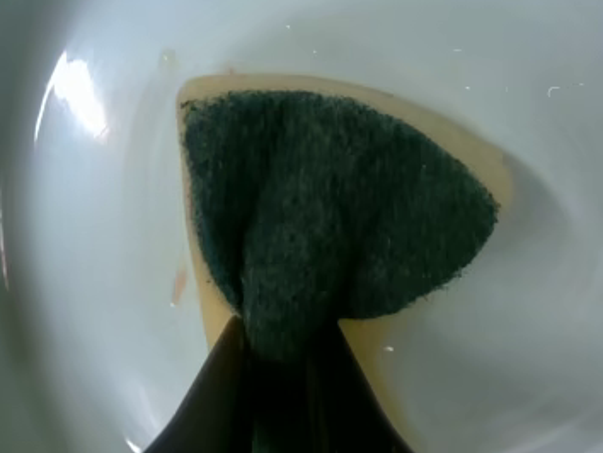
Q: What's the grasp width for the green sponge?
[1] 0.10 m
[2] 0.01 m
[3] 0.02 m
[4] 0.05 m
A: [4] 0.05 m
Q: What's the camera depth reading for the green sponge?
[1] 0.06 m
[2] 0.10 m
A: [2] 0.10 m
